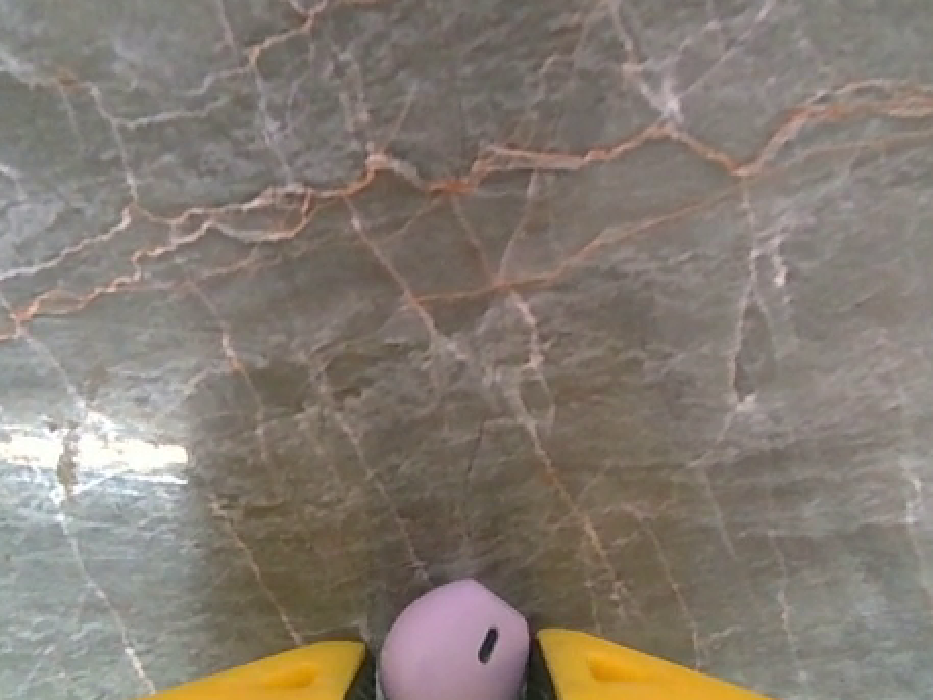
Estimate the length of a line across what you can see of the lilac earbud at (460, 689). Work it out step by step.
Actual size ≈ 1.5 cm
Opposite edges: (382, 689), (519, 689)
Apparent size = 519 - 382 = 137 px
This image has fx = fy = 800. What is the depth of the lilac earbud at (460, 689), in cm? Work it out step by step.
Depth = focal length · actual size / apparent size = 800 · 1.5 / 137 = 8.8 cm
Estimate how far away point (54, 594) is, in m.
0.088
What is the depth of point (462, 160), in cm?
7.1
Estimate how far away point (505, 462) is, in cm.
8.3
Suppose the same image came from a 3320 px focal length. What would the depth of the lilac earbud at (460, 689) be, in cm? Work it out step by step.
Depth = focal length · actual size / apparent size = 3320 · 1.5 / 137 = 36.4 cm
